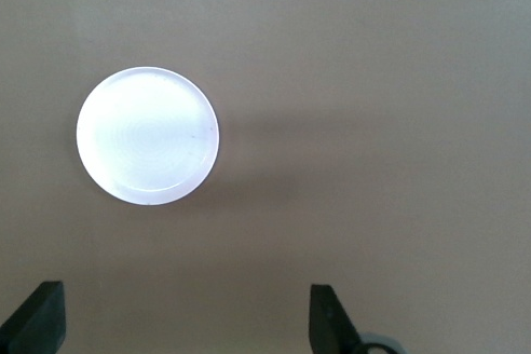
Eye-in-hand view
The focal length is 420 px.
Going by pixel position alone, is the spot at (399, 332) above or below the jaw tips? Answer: Below.
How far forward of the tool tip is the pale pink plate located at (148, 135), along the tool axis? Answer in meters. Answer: 0.404m.
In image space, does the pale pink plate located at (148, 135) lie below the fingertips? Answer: No.
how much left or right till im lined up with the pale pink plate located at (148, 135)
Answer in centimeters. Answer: 8.1cm left.
